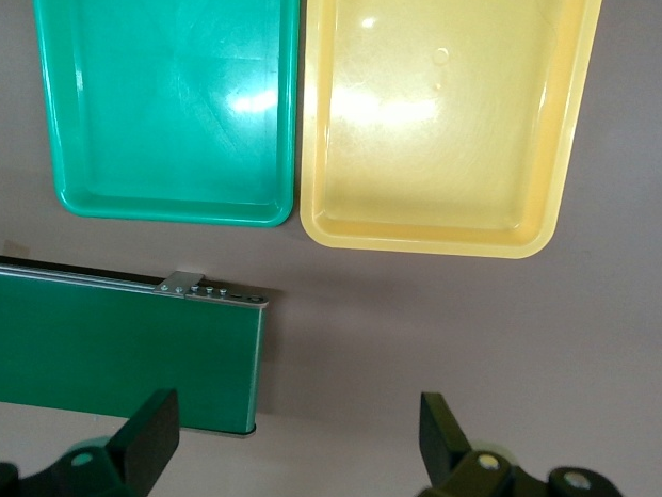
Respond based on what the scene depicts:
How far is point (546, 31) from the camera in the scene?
0.40 meters

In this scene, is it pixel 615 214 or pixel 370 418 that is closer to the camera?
pixel 615 214

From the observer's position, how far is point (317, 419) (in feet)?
1.70

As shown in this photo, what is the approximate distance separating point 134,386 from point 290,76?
14.11 inches

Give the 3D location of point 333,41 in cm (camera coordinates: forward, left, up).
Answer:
(40.6, -0.2, 20.4)

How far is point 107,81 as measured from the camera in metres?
0.43

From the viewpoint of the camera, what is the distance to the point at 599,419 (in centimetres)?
50.9

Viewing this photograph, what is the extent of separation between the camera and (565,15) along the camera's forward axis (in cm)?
39.0

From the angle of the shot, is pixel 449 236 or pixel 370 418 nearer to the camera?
pixel 449 236

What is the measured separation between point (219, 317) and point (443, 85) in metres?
0.33

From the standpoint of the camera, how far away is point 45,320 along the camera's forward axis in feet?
1.37

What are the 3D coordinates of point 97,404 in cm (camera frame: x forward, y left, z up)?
(44.0, 25.3, -16.9)

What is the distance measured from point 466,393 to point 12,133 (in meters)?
0.60

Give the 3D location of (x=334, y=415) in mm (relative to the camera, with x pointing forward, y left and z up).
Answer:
(517, -4, -211)

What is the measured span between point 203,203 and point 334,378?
25.8 cm

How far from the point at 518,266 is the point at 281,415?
339 mm

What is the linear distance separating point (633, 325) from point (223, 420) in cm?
48.1

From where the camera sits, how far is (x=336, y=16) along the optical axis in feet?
1.32

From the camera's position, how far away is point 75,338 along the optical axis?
1.384 ft

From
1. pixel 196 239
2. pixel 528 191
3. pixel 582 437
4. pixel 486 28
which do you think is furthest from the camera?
pixel 582 437

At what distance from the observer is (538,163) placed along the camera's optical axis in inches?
16.75

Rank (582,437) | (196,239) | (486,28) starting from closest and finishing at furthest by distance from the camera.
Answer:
(486,28) < (196,239) < (582,437)
